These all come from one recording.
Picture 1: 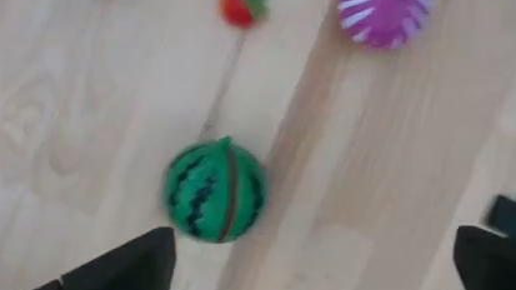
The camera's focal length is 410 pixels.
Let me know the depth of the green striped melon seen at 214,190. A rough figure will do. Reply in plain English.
The range from the camera to the green striped melon seen at 214,190 is 22 centimeters.
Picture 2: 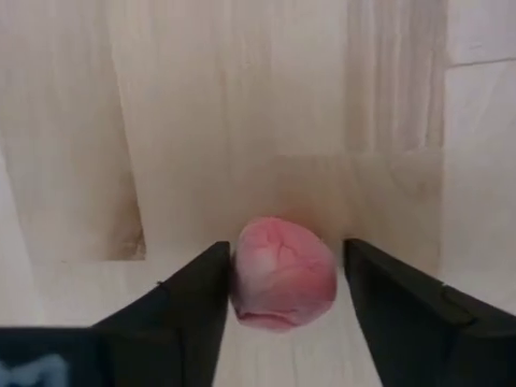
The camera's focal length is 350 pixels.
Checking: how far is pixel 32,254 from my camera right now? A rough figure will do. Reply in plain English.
Seen from the camera, pixel 32,254 lies at a depth of 10 centimeters.
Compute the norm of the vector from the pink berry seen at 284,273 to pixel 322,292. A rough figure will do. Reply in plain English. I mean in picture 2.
A straight line from the pink berry seen at 284,273 to pixel 322,292 would be 1 centimeter long.
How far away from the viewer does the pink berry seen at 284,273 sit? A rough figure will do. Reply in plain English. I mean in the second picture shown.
Measured from the camera, the pink berry seen at 284,273 is 8 centimeters away.
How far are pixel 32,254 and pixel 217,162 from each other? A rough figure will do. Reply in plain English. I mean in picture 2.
A straight line from pixel 32,254 to pixel 217,162 would be 6 centimeters long.
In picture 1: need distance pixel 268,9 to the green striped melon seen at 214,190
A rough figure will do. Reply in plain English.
The distance of pixel 268,9 from the green striped melon seen at 214,190 is about 13 centimeters.
